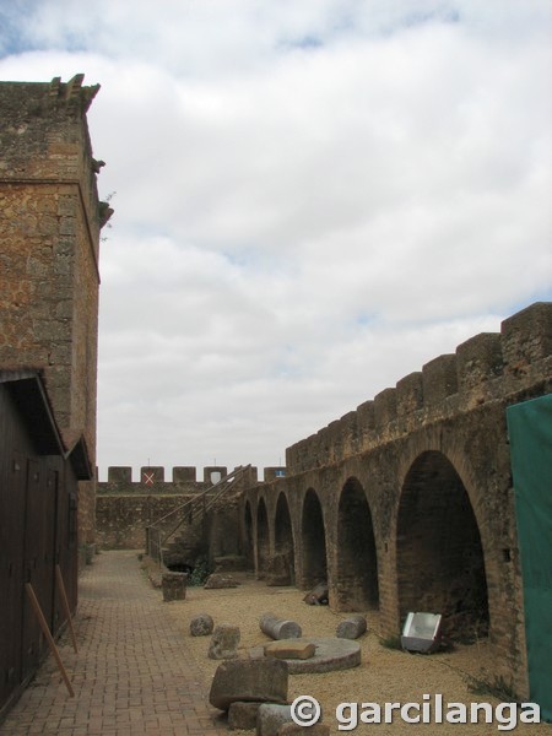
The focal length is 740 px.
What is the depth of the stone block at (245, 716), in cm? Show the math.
Endpoints: (227, 716), (257, 716)
True span ≈ 23.6 cm
Span in pixels = 257 − 227 = 30 px
Distance from the camera = focal length × true span / span in pixels = 740 × 23.6 / 30 = 582.1 cm
